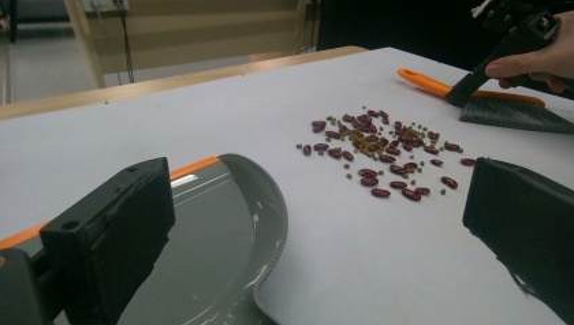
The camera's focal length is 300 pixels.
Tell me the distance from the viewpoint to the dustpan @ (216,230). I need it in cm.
21 centimetres

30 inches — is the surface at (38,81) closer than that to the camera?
no

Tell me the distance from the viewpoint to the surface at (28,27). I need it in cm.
288 centimetres

